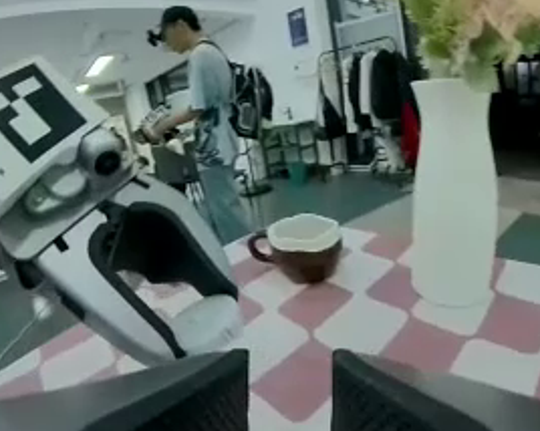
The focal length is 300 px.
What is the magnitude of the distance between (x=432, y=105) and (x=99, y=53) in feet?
15.211

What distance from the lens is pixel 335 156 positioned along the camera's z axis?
11.455 feet

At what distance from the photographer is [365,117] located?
2.806 m

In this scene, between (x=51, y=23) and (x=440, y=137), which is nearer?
(x=440, y=137)

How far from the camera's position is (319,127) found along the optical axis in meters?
3.366

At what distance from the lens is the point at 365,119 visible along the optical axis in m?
2.825

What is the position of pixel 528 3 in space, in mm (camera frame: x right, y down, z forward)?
(163, -137, 130)

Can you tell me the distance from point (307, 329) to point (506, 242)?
1.861 metres

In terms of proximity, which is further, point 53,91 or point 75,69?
point 75,69

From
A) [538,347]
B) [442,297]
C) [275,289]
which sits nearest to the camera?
[538,347]

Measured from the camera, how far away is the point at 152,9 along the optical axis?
106.00 inches

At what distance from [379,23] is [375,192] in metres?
1.779

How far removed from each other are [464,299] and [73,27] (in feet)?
12.544

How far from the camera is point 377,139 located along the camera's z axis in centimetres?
286.1

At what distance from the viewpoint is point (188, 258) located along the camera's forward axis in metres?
0.206

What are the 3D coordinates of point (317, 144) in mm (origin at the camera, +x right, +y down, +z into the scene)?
(558, -854, 3538)

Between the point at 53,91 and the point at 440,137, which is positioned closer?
the point at 53,91

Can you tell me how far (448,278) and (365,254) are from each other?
156mm

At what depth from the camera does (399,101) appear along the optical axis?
2611 millimetres

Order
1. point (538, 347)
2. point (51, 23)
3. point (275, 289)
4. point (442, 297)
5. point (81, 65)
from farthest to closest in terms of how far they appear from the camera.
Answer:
1. point (81, 65)
2. point (51, 23)
3. point (275, 289)
4. point (442, 297)
5. point (538, 347)

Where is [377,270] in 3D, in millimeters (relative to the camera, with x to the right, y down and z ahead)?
(144, 75, 392)

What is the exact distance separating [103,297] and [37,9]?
10.620ft

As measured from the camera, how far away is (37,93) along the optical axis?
0.146 meters
